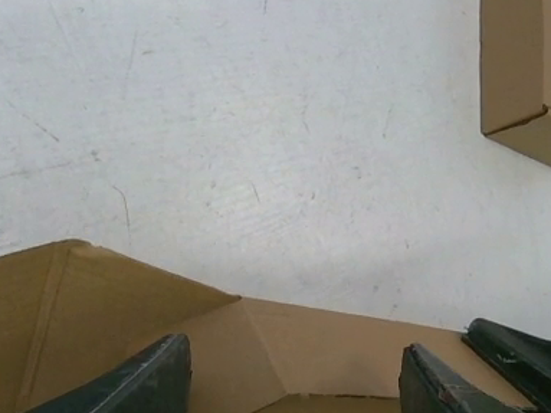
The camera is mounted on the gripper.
Tell me the along-axis distance from the gripper's tips to the box @ (550, 92).
A. 5.5 inches B. 9.8 inches C. 3.1 inches D. 17.4 inches
Answer: B.
Which side of the fingers is the box @ (550, 92) on, and how far over?
A. right: 6.1 inches B. left: 6.1 inches
Answer: A.
